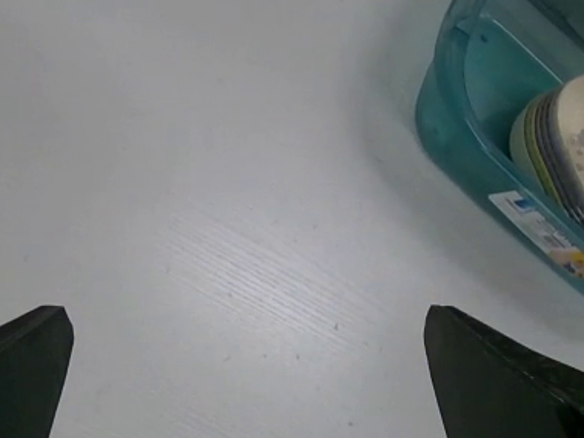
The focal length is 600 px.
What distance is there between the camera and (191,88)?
0.452m

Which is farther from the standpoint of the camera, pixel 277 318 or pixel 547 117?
pixel 547 117

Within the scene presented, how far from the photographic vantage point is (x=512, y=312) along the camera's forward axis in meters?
0.545

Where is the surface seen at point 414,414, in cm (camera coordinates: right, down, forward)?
(9.7, 15.6, 47.5)

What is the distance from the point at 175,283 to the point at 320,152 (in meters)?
0.162

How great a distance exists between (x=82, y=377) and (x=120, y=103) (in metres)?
0.190

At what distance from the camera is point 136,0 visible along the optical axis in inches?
17.65

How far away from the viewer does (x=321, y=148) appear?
1.615 ft

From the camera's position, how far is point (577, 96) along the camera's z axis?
1.801 ft

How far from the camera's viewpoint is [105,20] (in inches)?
17.09

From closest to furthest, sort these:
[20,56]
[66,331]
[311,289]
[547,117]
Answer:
[66,331] < [20,56] < [311,289] < [547,117]

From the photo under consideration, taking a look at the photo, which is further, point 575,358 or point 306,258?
point 575,358

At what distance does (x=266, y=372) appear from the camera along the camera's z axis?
427 millimetres

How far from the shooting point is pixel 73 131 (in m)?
0.405

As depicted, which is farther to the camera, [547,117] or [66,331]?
[547,117]

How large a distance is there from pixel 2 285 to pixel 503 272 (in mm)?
416

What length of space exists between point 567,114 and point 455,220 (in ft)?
0.442

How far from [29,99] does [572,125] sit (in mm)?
462

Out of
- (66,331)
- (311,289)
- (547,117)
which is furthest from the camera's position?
(547,117)

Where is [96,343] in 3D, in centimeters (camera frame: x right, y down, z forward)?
(-12.7, 8.1, 38.0)

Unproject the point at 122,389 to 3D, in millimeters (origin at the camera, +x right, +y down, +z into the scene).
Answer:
(-110, 111, 381)

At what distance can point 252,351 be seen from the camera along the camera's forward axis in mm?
427

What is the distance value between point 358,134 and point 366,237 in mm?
88
